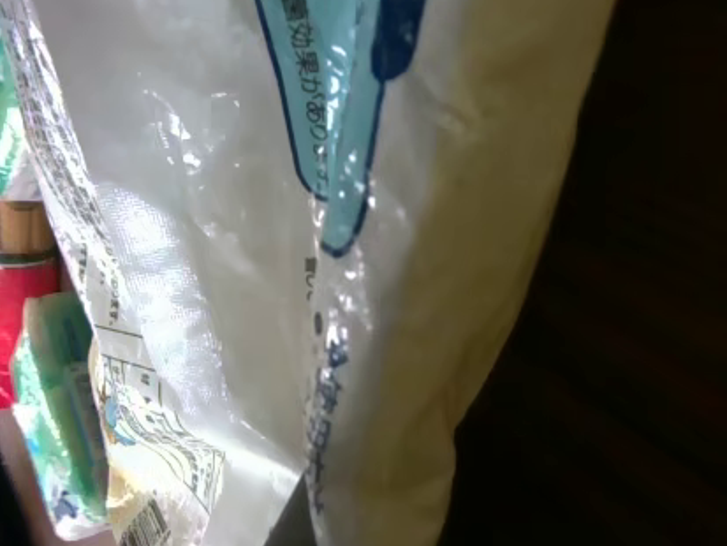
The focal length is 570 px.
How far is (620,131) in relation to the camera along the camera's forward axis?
2.71 inches

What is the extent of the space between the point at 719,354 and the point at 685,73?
0.105 feet

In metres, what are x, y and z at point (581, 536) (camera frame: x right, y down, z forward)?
(0.031, 0.037, 0.080)

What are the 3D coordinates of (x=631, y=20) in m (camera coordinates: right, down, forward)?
(0.032, -0.030, 0.066)

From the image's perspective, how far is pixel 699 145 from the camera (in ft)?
0.206

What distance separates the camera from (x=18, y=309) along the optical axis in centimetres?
23.1

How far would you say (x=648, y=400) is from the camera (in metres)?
0.071

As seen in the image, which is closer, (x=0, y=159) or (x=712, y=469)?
(x=712, y=469)

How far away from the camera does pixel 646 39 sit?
0.065 metres

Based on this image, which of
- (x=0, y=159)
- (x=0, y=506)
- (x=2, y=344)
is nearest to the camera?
(x=0, y=159)

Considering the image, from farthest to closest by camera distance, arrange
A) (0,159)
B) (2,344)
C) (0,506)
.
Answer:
(0,506) → (2,344) → (0,159)

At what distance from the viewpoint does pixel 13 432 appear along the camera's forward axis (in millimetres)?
387

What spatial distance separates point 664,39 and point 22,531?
0.480 m

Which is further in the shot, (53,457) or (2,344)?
(2,344)

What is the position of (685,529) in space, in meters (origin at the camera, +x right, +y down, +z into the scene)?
(0.040, 0.032, 0.069)

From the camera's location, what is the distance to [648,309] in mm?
69

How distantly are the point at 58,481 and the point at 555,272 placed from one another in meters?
0.168

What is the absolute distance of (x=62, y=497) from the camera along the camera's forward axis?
0.177 meters

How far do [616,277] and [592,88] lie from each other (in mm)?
24

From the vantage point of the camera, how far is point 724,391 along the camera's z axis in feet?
0.209

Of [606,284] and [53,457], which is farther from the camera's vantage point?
[53,457]
